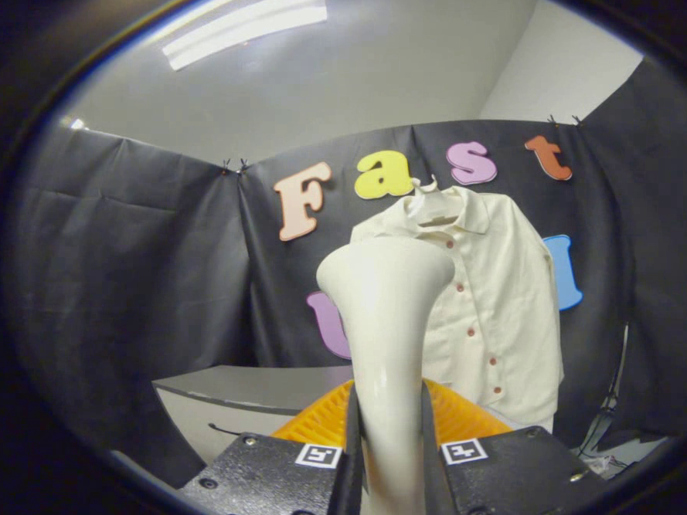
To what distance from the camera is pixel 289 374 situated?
56.5 centimetres

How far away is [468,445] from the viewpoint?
0.172 ft

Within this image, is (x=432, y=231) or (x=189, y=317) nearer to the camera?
(x=432, y=231)

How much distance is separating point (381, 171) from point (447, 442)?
968 millimetres

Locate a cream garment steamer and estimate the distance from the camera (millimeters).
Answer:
[387, 325], 122 millimeters

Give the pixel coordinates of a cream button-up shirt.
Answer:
(503, 310)

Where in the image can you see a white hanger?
(431,204)

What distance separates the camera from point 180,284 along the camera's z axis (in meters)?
0.744

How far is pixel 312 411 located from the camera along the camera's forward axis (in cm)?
9.7

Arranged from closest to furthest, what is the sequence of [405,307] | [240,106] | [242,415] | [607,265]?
[405,307], [242,415], [607,265], [240,106]

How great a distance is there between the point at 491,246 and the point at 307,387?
1.620 ft

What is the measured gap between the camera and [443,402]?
94 mm

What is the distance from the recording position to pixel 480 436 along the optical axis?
6.2 centimetres

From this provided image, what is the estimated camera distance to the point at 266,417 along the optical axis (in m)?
0.332

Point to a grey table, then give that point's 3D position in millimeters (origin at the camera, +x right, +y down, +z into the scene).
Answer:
(240,391), at (-234, 311, 433)

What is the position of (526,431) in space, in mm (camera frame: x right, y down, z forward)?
(60, 70, 49)

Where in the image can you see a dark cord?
(606,417)

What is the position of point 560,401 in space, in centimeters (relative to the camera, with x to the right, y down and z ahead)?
(73.6, 58.5, 49.2)

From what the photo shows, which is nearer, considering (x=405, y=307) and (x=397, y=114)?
(x=405, y=307)

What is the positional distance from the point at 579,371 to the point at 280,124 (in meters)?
2.618

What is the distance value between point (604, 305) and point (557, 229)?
38.2cm

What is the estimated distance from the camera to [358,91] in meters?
1.661
